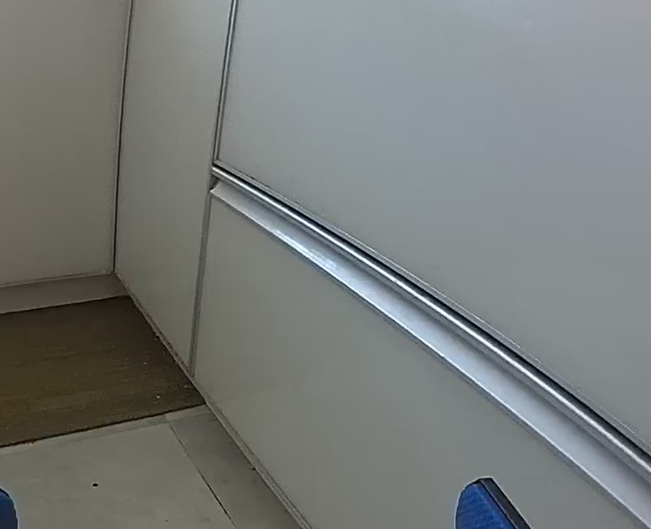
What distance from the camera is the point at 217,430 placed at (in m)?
0.825

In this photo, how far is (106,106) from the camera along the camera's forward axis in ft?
3.019

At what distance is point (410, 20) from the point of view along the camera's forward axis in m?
0.404

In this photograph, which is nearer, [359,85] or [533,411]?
[533,411]

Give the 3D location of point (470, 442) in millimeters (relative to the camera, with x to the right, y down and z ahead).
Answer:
(113, 130, 390)

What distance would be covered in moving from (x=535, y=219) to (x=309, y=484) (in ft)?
1.256

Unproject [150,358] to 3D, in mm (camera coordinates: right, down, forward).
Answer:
(-319, 169, 955)

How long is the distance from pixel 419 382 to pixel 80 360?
2.297 ft

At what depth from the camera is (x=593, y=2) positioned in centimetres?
28.4

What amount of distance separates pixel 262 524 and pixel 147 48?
2.478 feet

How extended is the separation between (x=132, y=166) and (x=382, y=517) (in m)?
0.729

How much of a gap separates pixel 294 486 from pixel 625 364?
41.7 centimetres

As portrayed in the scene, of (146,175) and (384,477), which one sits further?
(146,175)

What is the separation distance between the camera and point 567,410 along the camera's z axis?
0.320 meters

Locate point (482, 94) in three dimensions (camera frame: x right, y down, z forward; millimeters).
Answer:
(112, -120, 363)

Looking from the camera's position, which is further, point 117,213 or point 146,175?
point 117,213

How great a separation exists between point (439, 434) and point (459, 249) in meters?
0.145

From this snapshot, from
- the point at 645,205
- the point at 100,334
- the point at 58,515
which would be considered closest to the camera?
the point at 645,205

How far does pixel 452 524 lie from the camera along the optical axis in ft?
1.321

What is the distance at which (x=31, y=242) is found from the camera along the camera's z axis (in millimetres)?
932

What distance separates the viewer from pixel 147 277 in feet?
2.995

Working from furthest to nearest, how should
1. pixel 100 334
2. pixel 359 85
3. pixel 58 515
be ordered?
1. pixel 100 334
2. pixel 58 515
3. pixel 359 85

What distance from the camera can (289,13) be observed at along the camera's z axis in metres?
0.523
